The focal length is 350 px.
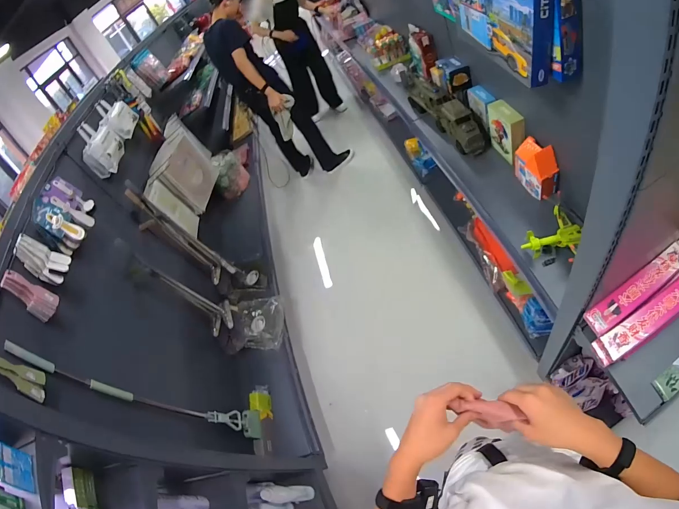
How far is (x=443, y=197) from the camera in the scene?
1881 millimetres

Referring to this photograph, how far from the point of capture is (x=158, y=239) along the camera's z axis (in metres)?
1.719

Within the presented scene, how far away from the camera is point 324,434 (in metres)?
1.645

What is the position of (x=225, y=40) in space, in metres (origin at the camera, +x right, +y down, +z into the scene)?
(-0.731, -1.202, 1.656)

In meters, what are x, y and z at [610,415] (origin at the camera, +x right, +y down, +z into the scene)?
(1.078, 0.696, 0.992)

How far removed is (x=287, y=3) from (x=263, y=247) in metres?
1.985

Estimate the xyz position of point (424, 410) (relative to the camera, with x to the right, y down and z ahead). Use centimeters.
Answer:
(11.0, 22.0, 44.1)

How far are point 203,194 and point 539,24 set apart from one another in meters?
2.208

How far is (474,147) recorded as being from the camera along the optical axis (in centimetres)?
134.2

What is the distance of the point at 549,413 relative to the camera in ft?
1.208

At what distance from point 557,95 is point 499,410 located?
0.934 meters

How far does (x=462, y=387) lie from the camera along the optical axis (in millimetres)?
454

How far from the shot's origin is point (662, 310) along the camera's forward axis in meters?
0.506

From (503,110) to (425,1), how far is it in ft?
2.328

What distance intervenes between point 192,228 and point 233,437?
1.267 m

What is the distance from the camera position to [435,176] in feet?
6.416

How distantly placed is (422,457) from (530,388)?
0.186 meters

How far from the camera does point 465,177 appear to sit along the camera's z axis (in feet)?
4.409
